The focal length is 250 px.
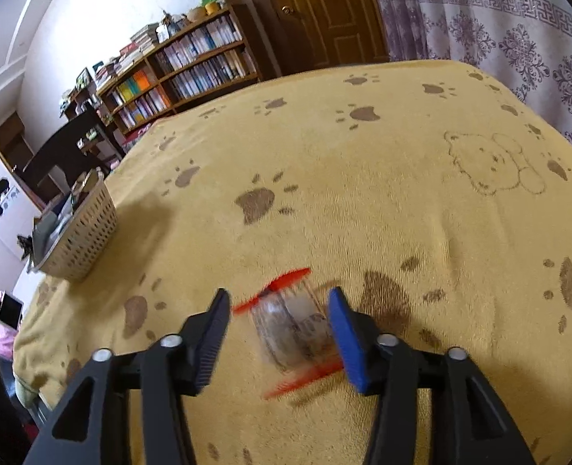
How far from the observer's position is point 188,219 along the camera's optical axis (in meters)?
0.248

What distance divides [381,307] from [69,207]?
36.4 centimetres

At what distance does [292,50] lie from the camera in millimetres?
1361

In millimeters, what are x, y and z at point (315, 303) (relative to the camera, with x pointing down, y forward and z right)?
(45, 149, 18)

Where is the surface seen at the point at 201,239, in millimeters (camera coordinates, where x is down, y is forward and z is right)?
(7, 221, -79)

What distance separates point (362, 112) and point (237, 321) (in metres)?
0.279

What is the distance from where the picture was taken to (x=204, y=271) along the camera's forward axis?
0.196 m

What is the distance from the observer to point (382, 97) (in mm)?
293

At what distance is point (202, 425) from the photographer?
0.378 feet

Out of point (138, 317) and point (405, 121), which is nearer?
point (138, 317)

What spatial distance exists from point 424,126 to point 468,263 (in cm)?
17.4

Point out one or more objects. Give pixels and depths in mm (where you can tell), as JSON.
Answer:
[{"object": "clear red-edged snack packet", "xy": [291, 333]}, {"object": "basket", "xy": [82, 233], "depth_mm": 219}]

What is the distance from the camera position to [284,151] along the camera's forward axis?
10.60 inches

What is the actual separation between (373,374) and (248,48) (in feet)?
5.608

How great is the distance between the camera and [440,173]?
0.587 ft

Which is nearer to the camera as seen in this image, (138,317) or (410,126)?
(138,317)

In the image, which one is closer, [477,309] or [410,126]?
[477,309]

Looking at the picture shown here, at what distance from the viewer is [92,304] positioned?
0.214 m
